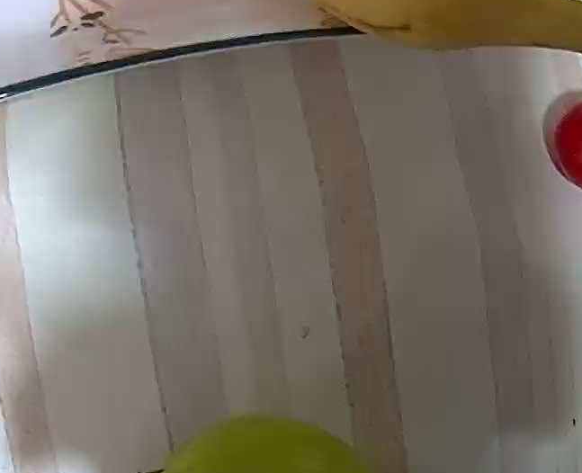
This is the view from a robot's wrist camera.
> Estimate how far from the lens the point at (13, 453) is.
Approximately 4 in.
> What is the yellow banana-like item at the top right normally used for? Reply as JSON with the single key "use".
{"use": "eating"}
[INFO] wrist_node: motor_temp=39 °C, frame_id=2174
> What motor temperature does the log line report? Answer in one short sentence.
The motor temperature is 39 °C.
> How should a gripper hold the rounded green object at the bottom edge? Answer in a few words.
Gently, around its sides
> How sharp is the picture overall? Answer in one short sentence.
The picture is somewhat soft, with little fine detail.
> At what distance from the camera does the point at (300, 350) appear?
Approximately 5 in.
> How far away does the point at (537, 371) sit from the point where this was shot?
Approximately 5 in.
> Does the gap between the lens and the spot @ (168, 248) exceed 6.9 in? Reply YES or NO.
NO.
